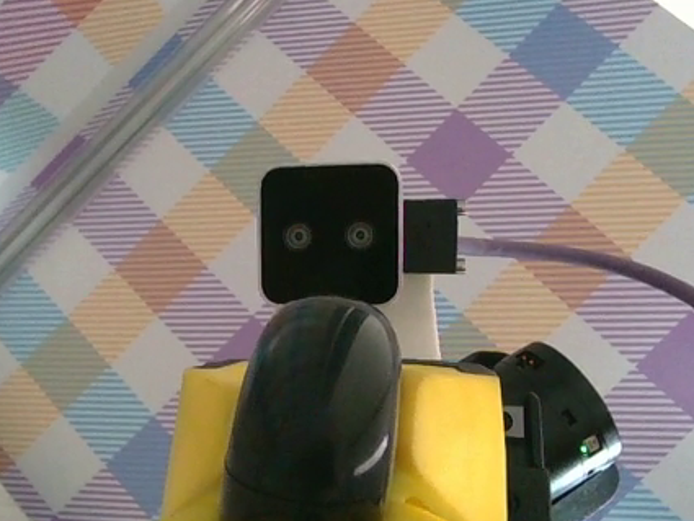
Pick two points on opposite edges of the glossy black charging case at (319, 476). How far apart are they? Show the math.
Physical size ≈ 1.9 cm
Endpoints: (226, 463), (388, 487)
Size in pixels = √((388 - 226)² + (487 - 463)²) = 164 px
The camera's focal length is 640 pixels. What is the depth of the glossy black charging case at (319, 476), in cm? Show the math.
Distance from the camera = focal length · physical size / size in pixels = 640 · 1.9 / 164 = 7.4 cm
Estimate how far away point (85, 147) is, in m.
0.82
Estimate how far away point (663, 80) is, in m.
0.74
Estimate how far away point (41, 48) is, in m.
0.66
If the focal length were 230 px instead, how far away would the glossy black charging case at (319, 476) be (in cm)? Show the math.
Distance from the camera = focal length · physical size / size in pixels = 230 · 1.9 / 164 = 2.7 cm
